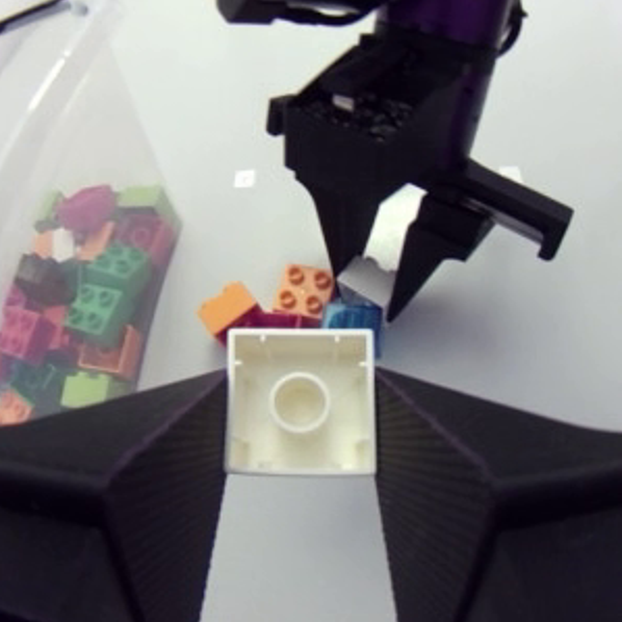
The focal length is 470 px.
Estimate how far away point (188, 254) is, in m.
0.327
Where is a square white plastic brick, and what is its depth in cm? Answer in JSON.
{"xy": [302, 371], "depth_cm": 10.4}
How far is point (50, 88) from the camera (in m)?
0.167
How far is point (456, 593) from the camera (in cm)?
4.1
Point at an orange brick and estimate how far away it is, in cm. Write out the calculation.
Location: (306, 281)
Opposite edges: (299, 314), (310, 266)
Size in pixels = √((310 - 299)² + (314 - 266)²) = 49 px
Actual size ≈ 3.0 cm
Distance from the camera = focal length × actual size / size in pixels = 470 × 3.0 / 49 = 28.8 cm
